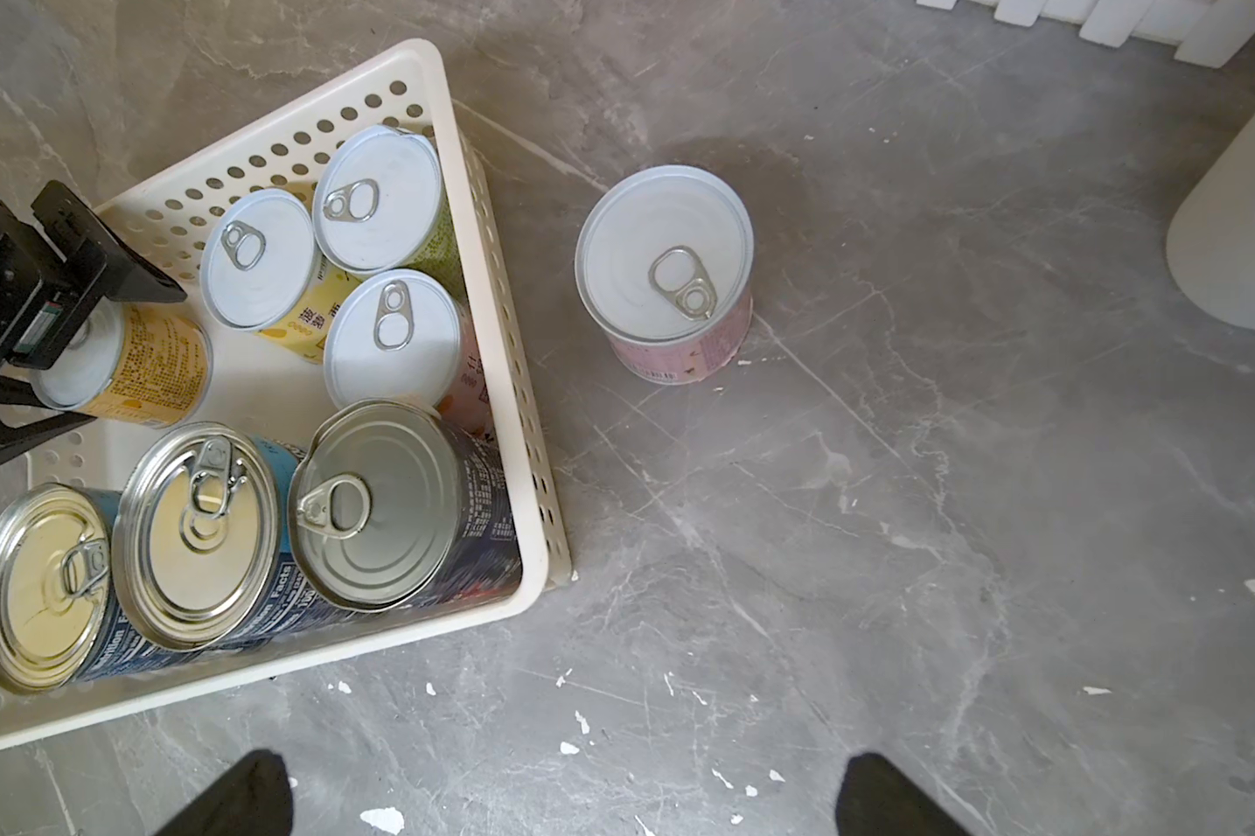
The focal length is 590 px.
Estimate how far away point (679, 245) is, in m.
0.250
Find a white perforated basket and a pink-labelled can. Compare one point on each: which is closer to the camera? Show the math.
White perforated basket: at (269, 398), depth ~ 38.0 cm
Pink-labelled can: at (666, 241), depth ~ 25.2 cm
Comparison: 25.2 < 38.0
Answer: pink-labelled can
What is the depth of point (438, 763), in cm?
31.0
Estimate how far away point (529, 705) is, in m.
0.300
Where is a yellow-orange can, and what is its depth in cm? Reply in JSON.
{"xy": [129, 372], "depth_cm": 34.4}
